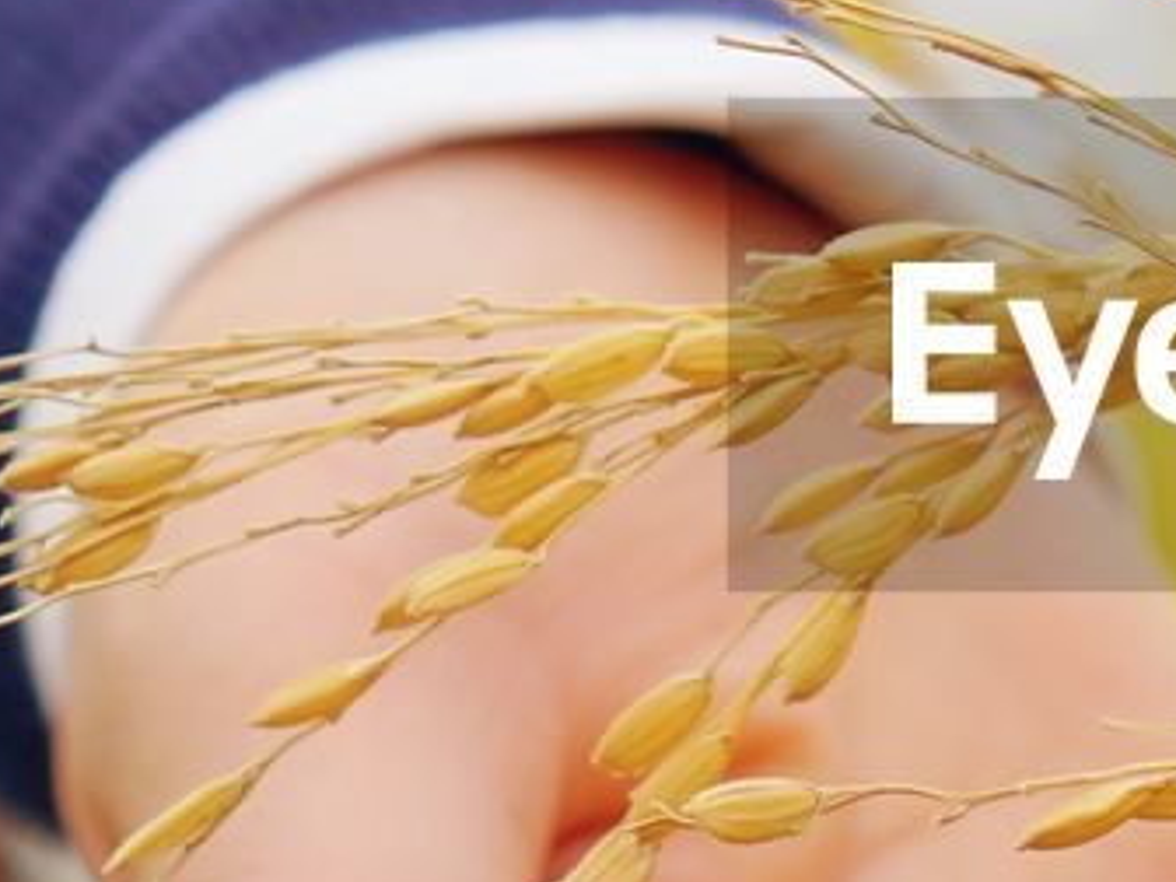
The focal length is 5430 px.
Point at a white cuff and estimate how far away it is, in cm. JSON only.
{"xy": [428, 113], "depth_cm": 51.0}
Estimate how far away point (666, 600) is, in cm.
49.7
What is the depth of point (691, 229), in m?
0.528
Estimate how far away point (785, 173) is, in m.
0.530
